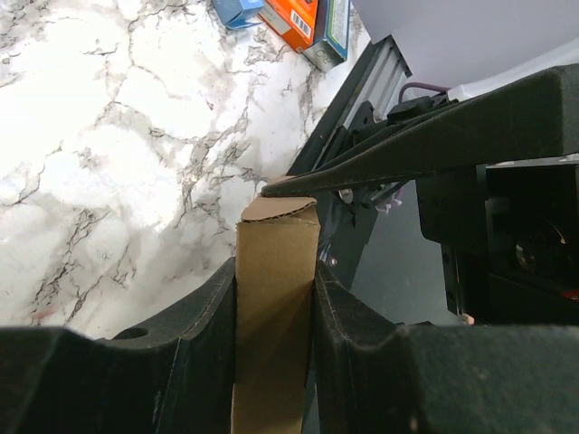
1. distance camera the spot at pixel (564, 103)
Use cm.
It's roughly 8.3 cm from the lens.
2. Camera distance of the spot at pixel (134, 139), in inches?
Estimated at 10.9 in.
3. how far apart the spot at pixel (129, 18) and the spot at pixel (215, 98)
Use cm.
I'd say 9.4 cm.
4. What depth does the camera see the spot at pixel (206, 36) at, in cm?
The depth is 35.0 cm.
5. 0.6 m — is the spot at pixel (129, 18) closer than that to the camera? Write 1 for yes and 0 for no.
1
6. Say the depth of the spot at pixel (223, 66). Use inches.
Around 14.2 in.
